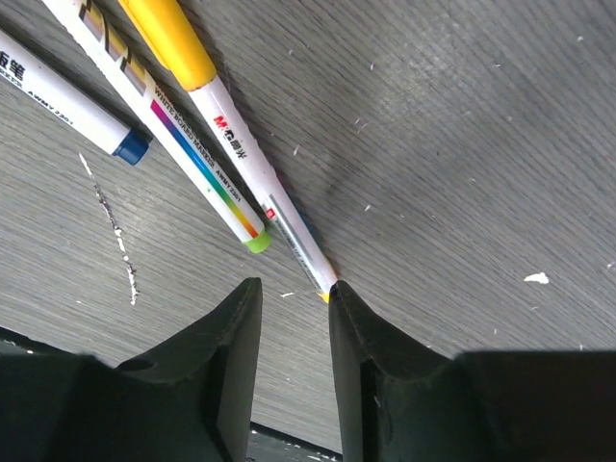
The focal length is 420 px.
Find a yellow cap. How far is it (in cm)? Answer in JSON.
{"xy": [174, 26], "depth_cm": 10.5}
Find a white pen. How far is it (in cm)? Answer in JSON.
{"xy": [103, 127], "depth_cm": 12.4}
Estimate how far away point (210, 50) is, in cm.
11.7
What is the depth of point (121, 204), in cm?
15.5
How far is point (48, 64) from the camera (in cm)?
11.8
